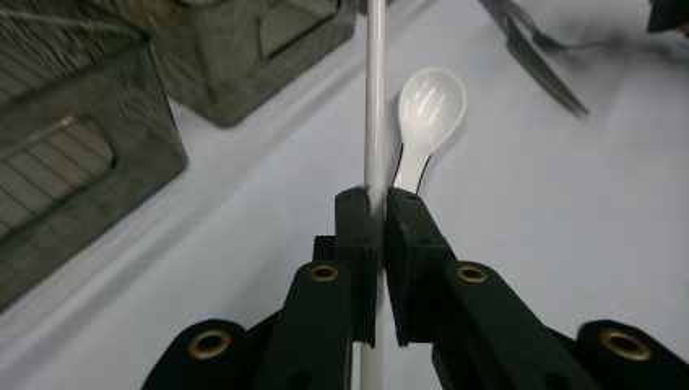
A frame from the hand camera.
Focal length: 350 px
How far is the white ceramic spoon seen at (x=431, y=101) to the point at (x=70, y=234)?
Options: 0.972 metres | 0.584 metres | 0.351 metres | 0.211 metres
0.211 metres
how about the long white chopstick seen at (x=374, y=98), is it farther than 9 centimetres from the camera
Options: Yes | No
Yes
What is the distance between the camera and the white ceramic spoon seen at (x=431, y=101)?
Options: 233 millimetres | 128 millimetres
233 millimetres
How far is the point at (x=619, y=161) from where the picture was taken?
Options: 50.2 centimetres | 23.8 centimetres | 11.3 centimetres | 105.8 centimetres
23.8 centimetres
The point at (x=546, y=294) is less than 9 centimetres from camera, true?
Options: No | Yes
No
